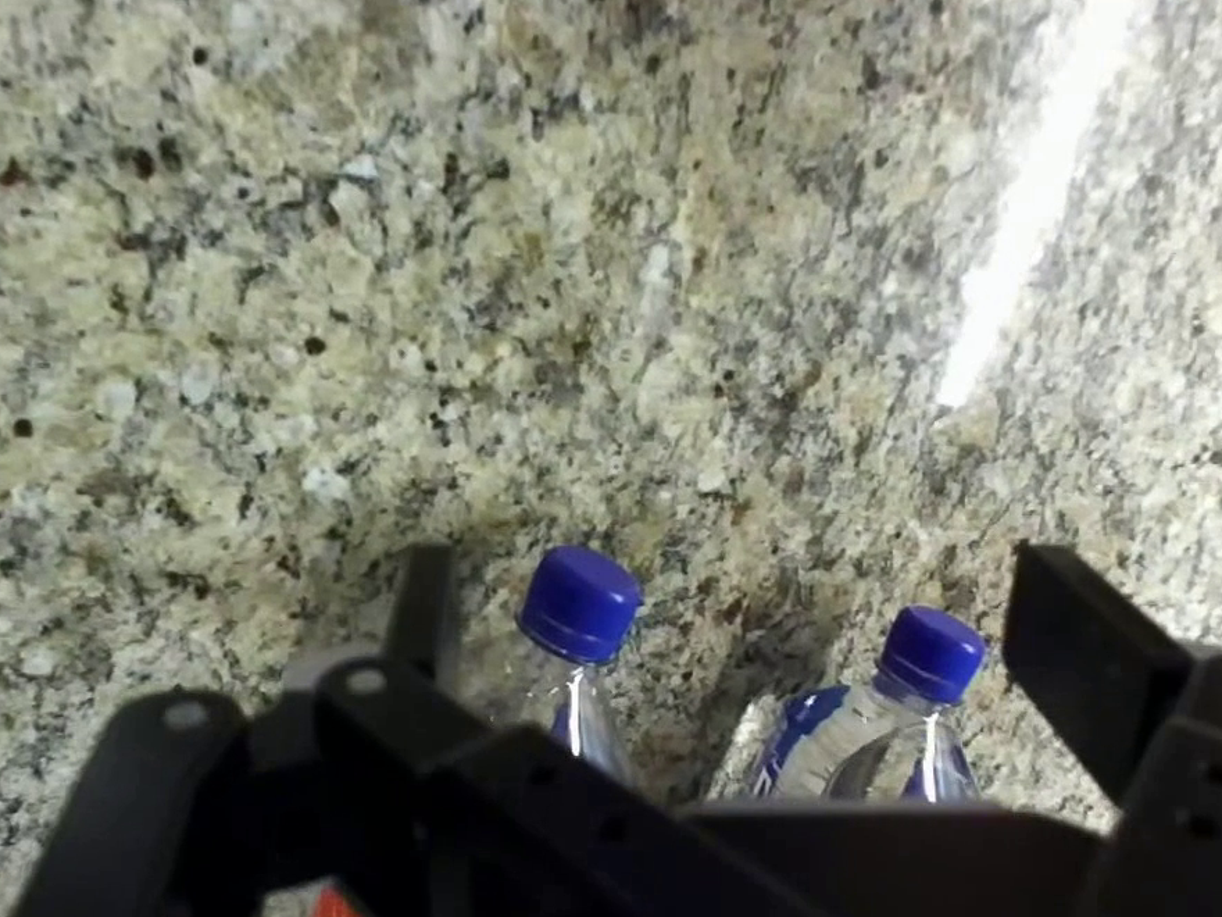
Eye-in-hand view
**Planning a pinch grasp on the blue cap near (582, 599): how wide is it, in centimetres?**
Best guess: 3.0 cm.

